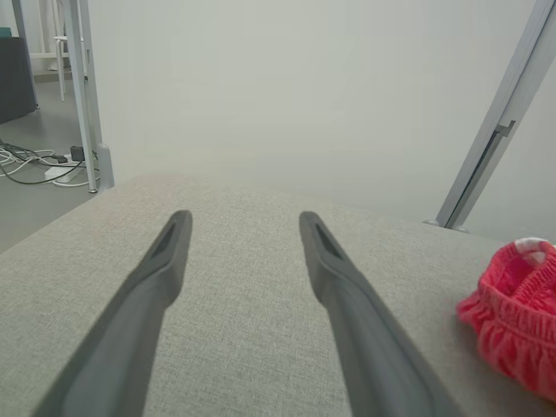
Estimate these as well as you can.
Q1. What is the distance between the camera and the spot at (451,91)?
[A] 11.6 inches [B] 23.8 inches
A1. B

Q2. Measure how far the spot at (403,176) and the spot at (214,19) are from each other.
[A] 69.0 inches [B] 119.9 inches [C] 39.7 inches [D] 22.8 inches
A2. D

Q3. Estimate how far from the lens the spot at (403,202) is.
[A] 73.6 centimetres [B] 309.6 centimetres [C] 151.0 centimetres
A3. A

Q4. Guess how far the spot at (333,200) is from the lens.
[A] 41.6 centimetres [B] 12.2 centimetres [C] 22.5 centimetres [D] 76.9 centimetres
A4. D

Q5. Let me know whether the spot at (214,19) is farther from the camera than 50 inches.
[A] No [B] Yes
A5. A

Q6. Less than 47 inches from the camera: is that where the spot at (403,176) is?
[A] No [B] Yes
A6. B

